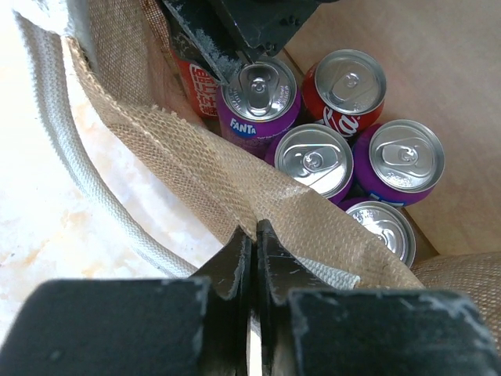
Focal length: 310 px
After mirroring the image top-to-bottom, on which side of the gripper, left or right, would the red Coca-Cola can at (343, 90) sit? right
To hold on to the purple can at (399, 157) for as long as possible while panning, which way should the camera go, left or right? right
If the items were numbered upward starting from the bottom of the picture, which of the purple can at (399, 157) or the red Coca-Cola can at (343, 90) gets the larger number? the red Coca-Cola can
If the camera panned left, would the red Coca-Cola can at (343, 90)'s distance from the centre of the view grow? yes
Which way should the gripper move sideways to back away from the purple can at (399, 157), left or right, from the camera's view? left
